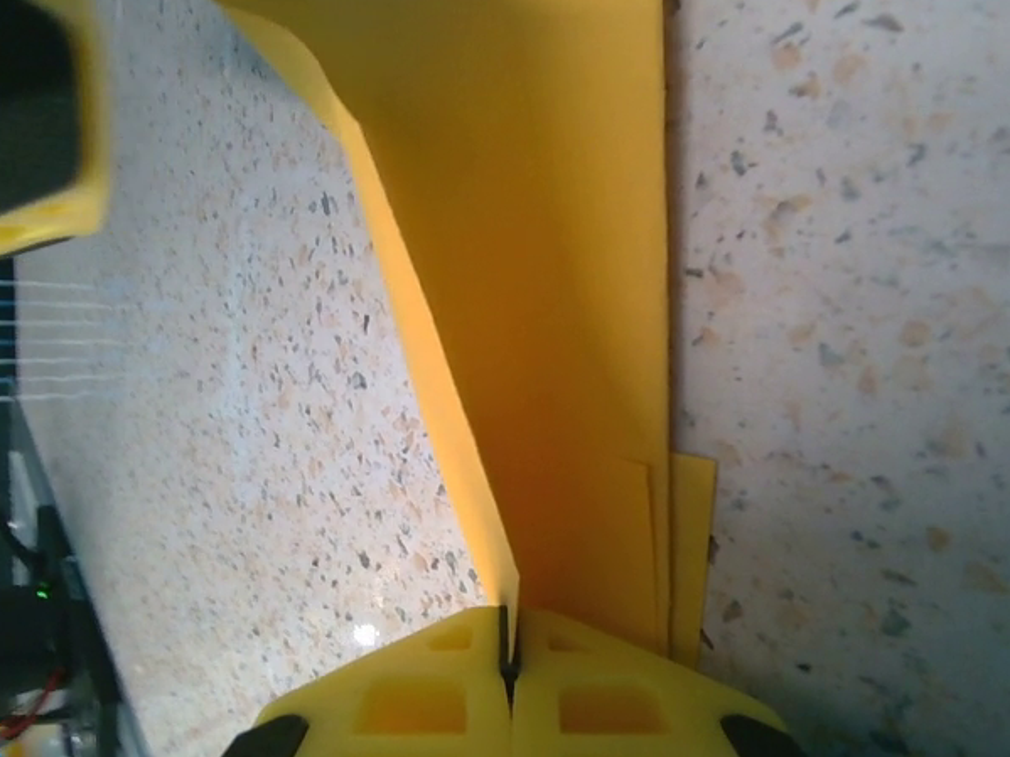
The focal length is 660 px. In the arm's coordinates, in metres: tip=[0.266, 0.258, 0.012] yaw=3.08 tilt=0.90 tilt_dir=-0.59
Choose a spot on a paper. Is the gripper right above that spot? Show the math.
Paper: at (535, 243)
Where the gripper would land: (544, 632)
Offset right in the image ~ 0.004 m
Offset up in the image ~ 0.055 m
Image right, in the arm's axes = (cos(yaw), sin(yaw)) = (cos(3.08), sin(3.08)) = (-0.998, 0.062)
Image up, in the arm's axes = (-sin(yaw), cos(yaw)) = (-0.062, -0.998)
Move = offset right * image right + offset up * image up = 0.004 * (-0.998, 0.062) + 0.055 * (-0.062, -0.998) = (-0.007, -0.055) m
New position = tip + move = (0.266, 0.258) + (-0.007, -0.055) = (0.259, 0.203) m
Distance to move = sqrt((-0.007)**2 + (-0.055)**2) = 0.055 m
Lined up (within 0.02 m)? 0.055 >= 0.02, so no
